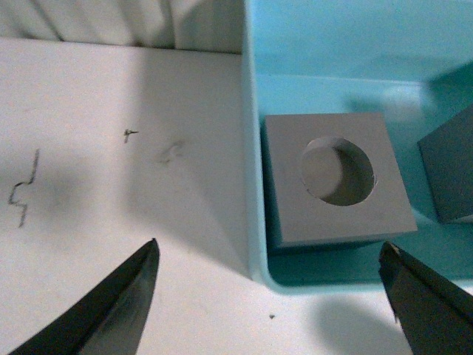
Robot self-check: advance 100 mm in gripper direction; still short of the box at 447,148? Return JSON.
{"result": true}
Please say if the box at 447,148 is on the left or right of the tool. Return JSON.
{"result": "right"}
